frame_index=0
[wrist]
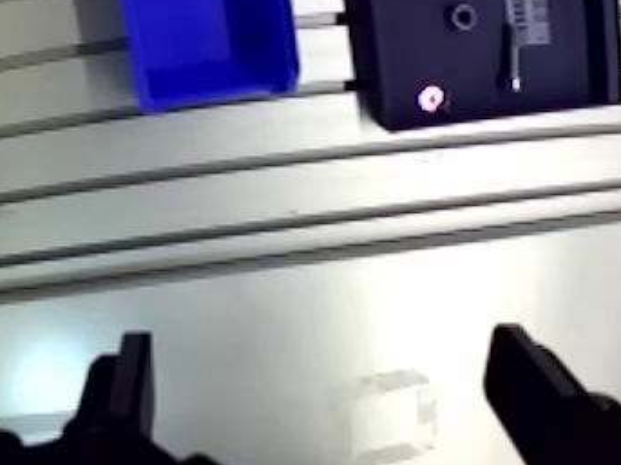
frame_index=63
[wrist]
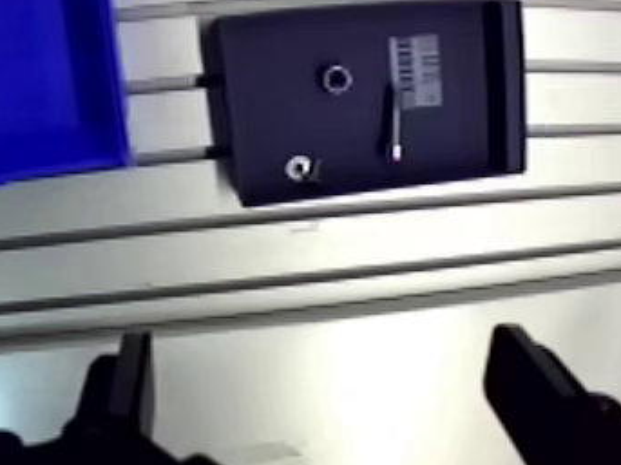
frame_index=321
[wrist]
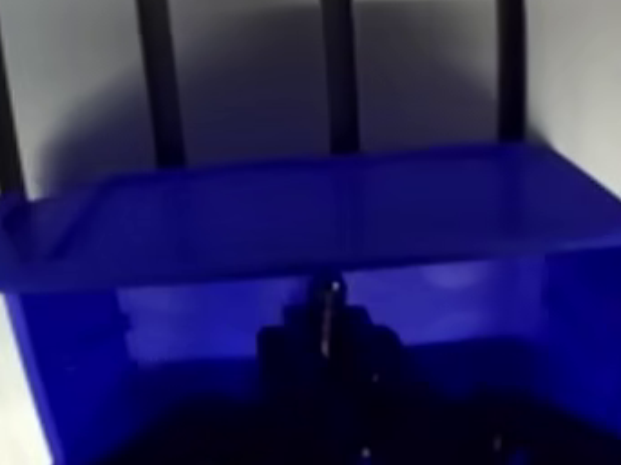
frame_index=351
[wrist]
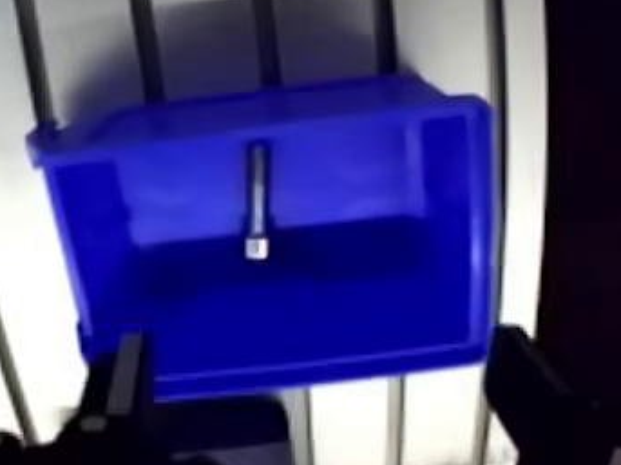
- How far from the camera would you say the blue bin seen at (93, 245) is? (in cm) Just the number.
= 28.1
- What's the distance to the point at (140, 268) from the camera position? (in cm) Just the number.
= 30.5
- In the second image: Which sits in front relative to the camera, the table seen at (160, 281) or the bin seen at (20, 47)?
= bin
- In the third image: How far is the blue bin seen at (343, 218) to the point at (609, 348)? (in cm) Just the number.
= 8.1
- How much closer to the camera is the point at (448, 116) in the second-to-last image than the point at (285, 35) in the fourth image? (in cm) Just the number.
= 8.6
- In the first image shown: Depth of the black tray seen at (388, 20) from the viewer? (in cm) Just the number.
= 48.6
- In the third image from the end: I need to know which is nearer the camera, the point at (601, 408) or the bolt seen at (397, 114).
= point at (601, 408)
